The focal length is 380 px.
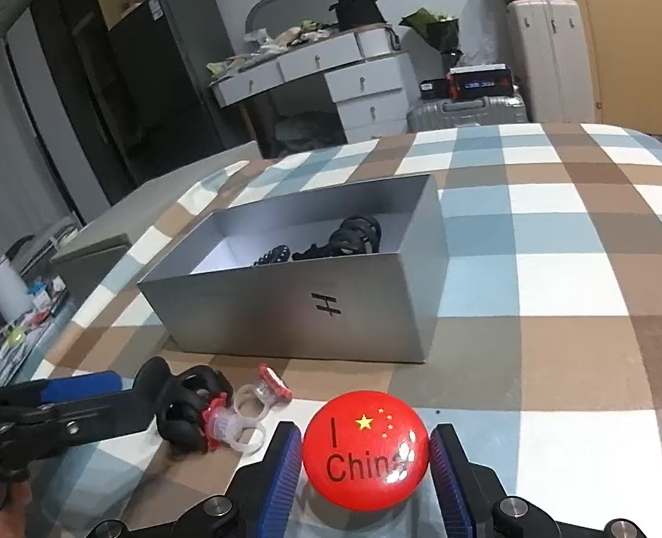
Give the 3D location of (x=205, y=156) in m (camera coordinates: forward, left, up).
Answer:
(2.071, 0.729, 0.673)

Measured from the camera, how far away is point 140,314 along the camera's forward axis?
13.79 inches

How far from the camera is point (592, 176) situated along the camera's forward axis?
0.990 feet

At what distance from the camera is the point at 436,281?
0.691ft

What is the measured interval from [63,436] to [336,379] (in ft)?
0.45

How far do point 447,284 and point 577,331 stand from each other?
8.7 centimetres

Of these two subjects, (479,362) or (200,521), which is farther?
(479,362)

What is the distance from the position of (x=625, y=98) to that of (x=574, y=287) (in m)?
2.17

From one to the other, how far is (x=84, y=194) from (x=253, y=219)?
10.313 feet

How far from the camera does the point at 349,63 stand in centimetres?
156.6

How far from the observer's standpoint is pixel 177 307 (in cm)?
23.1

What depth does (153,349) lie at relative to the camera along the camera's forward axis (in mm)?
284

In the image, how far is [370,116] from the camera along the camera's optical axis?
169.4cm

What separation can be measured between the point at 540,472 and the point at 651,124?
2361mm

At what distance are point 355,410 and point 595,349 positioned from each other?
12.4cm

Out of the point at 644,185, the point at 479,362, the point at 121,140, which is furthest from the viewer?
the point at 121,140

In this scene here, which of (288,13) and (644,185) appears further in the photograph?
(288,13)

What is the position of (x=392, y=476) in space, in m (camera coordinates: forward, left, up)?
(0.103, -0.018, -0.063)

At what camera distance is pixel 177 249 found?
26.7cm

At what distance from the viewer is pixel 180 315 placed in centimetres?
23.4

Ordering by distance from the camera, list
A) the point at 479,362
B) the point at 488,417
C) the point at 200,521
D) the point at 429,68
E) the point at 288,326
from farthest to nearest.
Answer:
the point at 429,68
the point at 288,326
the point at 479,362
the point at 488,417
the point at 200,521

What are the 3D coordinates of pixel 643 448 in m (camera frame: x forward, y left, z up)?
(0.100, -0.123, -0.065)

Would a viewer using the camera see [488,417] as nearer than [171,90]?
Yes
